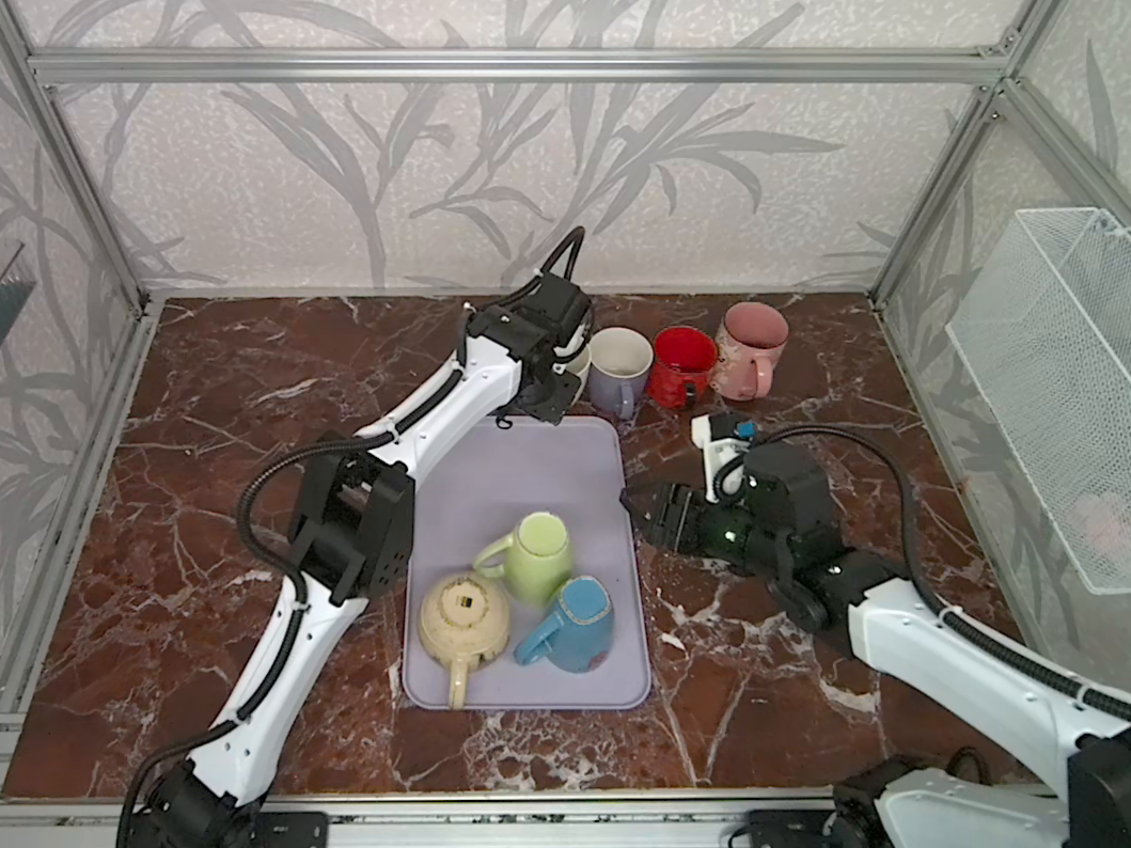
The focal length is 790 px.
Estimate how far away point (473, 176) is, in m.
1.12
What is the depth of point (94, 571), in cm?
94.7
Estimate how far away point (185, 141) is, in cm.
107.0
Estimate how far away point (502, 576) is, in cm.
91.5
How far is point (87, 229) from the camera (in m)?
1.13
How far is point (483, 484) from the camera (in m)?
1.02
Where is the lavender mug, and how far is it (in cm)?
(617, 370), 110.3 cm
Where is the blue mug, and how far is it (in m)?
(580, 633), 0.802 m
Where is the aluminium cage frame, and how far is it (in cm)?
(52, 72), 96.1 cm
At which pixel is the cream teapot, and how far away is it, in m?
(465, 623), 0.812 m
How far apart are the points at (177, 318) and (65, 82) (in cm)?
37.2
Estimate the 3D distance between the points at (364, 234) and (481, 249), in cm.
18.1
